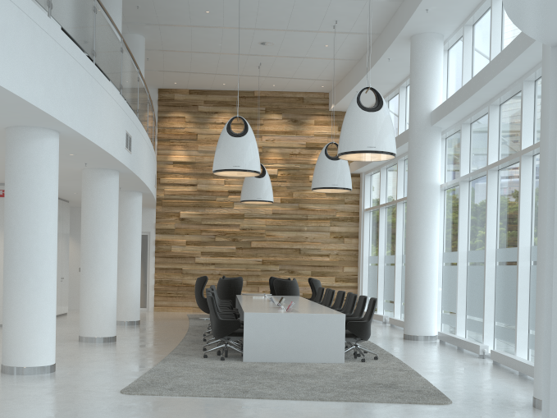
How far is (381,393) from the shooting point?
8071 millimetres

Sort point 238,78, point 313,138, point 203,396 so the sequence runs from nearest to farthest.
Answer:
point 203,396 → point 238,78 → point 313,138

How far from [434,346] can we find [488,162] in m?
3.51

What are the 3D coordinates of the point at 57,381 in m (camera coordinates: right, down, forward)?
(-2.63, 2.04, 8.44)

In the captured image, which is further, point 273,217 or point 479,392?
point 273,217

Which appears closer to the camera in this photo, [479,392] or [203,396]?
[203,396]

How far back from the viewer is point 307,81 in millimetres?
21135

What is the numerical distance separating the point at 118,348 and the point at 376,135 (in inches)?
214

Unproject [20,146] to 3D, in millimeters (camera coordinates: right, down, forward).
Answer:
(-3204, -771, 9076)

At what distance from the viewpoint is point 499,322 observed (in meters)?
12.0

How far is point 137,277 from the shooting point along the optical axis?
1673 centimetres

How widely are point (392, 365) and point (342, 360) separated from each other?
733 mm

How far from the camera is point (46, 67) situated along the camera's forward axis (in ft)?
27.2

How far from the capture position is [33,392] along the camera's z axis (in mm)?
7704

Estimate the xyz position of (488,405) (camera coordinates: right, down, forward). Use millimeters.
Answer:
(2224, 2073, 7603)

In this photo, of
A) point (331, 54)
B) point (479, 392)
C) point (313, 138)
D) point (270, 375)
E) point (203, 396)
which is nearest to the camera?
point (203, 396)

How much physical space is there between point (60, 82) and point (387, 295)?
12.9 m

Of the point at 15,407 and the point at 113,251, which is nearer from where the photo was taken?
the point at 15,407

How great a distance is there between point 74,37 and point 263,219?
511 inches

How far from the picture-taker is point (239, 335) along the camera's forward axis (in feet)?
35.2

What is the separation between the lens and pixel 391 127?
35.8ft

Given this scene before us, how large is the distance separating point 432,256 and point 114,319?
637cm

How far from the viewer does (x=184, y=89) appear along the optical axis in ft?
72.8
